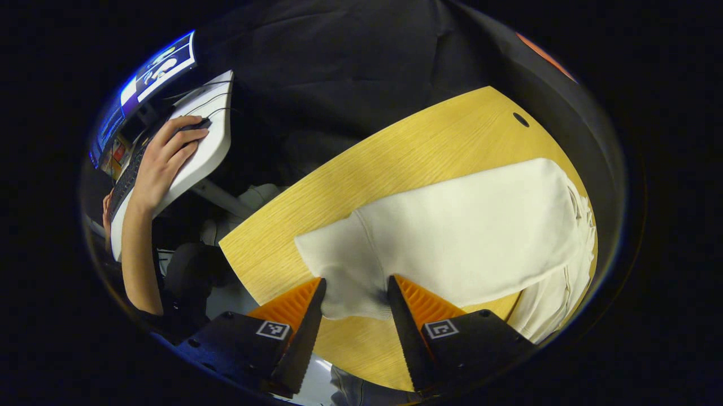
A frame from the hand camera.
- the sleeve cuff @ column 344, row 276 depth (from camera): 0.144 m
- closer to camera (the spot at pixel column 331, row 334 vs the white desk @ column 212, row 147): the spot at pixel column 331, row 334
- real distance the spot at pixel column 468, row 149 to the sleeve cuff @ column 344, row 276: 0.233 m
- the spot at pixel column 302, row 248 range from camera: 0.149 m
- foreground pick, the spot at pixel column 374, row 285 vs the spot at pixel column 439, row 206: the spot at pixel column 374, row 285
- depth of the spot at pixel column 468, row 149: 0.204 m
- the spot at pixel column 370, row 207 distance from lens: 0.164 m
